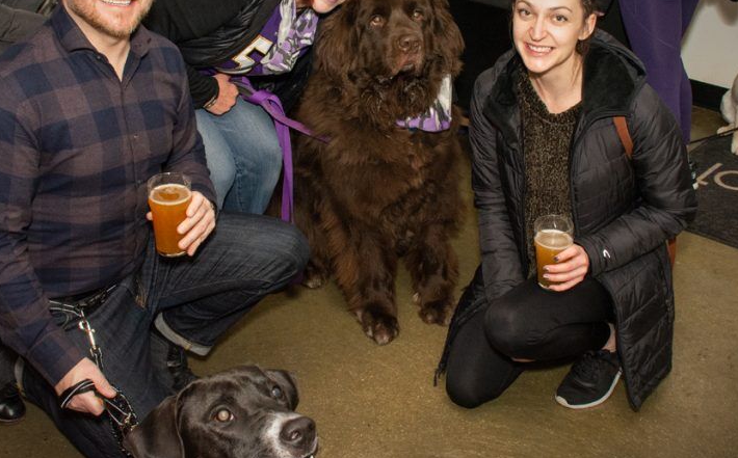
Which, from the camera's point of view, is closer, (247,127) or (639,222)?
(639,222)

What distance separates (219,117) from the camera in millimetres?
2949

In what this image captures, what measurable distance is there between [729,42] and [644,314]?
8.49 ft

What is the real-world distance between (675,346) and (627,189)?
74 cm

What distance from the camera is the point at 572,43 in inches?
89.4

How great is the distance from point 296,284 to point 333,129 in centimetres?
67

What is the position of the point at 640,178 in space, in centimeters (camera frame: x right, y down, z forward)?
(74, -14, 236)

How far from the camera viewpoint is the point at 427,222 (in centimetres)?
298

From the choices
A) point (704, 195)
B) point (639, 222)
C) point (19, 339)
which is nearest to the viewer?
point (19, 339)

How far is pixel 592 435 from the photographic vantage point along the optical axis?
2.52 metres

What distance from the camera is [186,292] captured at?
8.23 feet

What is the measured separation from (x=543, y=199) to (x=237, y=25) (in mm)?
1124

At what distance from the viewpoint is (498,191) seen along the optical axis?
2592 mm

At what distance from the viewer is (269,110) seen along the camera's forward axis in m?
2.96

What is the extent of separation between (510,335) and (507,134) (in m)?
0.57

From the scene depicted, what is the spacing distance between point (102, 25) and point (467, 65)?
2.72 meters

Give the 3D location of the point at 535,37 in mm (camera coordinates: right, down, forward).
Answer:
(440, -506, 2247)

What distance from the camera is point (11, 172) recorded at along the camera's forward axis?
1.87 meters

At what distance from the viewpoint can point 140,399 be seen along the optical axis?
2.19m

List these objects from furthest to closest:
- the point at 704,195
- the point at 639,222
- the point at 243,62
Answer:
the point at 704,195
the point at 243,62
the point at 639,222

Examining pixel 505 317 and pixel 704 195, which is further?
pixel 704 195

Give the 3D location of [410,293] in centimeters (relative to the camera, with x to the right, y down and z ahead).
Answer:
(15, 24, 318)

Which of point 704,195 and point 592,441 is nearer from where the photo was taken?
point 592,441
